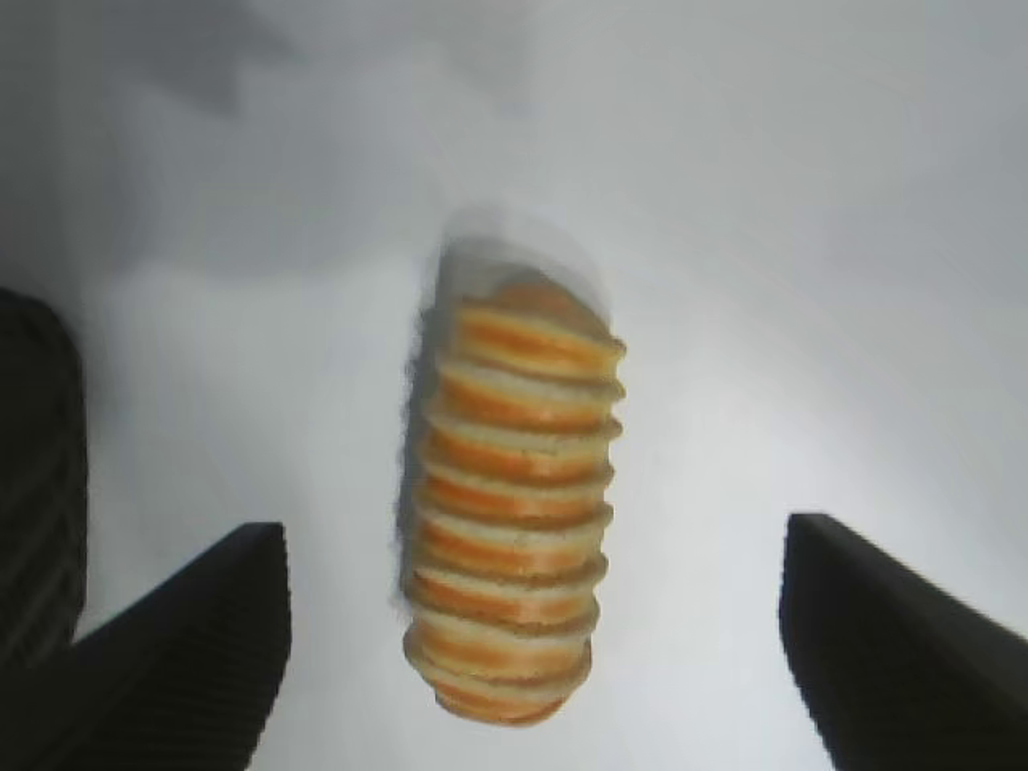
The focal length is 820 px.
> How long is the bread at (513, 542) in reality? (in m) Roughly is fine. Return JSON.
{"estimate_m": 0.11}
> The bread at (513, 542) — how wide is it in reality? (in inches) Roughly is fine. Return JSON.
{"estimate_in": 2}
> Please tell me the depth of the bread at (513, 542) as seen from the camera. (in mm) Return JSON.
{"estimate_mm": 197}
